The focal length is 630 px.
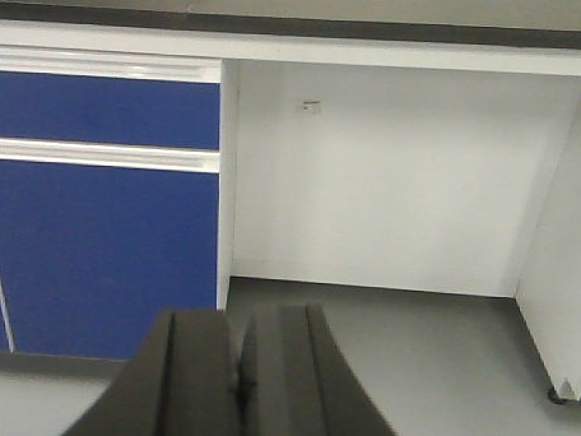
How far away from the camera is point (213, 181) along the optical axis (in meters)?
0.98

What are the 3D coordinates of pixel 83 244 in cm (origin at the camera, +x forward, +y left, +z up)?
(104.4, 34.8, -4.4)

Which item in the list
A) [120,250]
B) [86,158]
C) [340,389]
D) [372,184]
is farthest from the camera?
[372,184]

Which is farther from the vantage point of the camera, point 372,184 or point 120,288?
point 372,184

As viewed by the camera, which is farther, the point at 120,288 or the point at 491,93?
the point at 491,93

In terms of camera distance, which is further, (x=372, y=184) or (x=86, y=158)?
(x=372, y=184)

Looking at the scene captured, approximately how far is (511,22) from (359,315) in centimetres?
69.8

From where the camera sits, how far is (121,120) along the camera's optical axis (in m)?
0.92

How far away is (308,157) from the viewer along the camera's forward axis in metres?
1.30

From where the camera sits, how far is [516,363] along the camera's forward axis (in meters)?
1.29

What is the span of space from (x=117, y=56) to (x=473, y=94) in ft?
2.23

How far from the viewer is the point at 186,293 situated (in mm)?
1100

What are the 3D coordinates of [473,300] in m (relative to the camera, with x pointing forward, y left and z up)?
(1.434, -0.397, -0.179)

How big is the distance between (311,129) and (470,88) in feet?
1.00

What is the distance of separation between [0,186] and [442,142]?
0.82 m

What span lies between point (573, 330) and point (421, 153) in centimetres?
41.7

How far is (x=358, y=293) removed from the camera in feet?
4.63

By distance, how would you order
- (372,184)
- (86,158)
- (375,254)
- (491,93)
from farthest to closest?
1. (375,254)
2. (372,184)
3. (491,93)
4. (86,158)

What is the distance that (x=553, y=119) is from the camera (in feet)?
4.07

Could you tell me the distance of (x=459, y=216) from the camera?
1.37m

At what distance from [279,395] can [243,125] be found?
1195mm

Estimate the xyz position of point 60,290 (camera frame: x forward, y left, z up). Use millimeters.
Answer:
(1098, 407, -128)

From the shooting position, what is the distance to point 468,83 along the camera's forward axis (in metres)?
1.20
